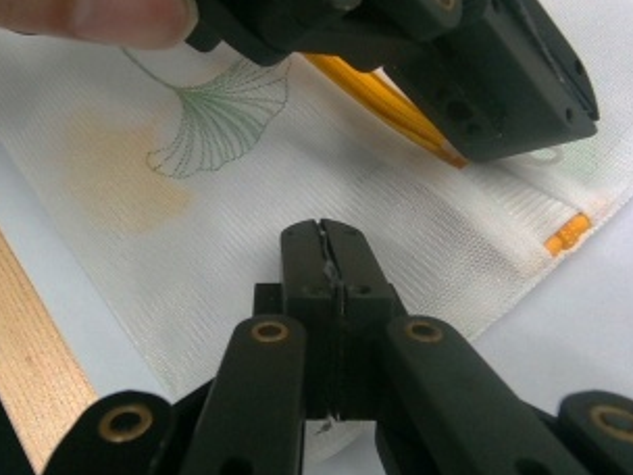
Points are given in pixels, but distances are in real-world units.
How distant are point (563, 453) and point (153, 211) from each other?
11.2 cm

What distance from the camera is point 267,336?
0.07 meters

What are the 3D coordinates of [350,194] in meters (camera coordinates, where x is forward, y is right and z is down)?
(0.121, 0.009, -0.011)

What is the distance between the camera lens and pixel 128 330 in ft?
0.39

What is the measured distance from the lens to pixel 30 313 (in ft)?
0.46

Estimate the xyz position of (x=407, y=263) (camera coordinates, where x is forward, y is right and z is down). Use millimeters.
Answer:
(112, 22, 6)

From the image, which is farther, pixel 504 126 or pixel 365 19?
pixel 504 126

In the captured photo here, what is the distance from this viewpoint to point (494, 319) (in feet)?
0.35

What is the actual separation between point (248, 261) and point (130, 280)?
1.36 inches

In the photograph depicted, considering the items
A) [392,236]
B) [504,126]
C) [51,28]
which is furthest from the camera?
[392,236]

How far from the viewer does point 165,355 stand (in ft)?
0.38

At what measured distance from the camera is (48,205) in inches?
5.24

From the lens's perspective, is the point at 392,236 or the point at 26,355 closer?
the point at 392,236

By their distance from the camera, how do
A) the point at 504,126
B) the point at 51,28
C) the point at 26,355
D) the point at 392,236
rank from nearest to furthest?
1. the point at 51,28
2. the point at 504,126
3. the point at 392,236
4. the point at 26,355

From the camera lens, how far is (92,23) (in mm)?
62

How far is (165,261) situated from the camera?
12.2cm

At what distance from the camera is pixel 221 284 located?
0.385 feet

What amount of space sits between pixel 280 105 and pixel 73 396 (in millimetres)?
106

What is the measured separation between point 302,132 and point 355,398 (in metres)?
0.08

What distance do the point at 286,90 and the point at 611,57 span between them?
3.45 inches

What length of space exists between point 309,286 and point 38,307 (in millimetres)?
111

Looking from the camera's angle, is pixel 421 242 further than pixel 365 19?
Yes

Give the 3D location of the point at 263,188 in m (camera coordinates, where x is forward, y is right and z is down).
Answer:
(0.124, -0.015, -0.014)
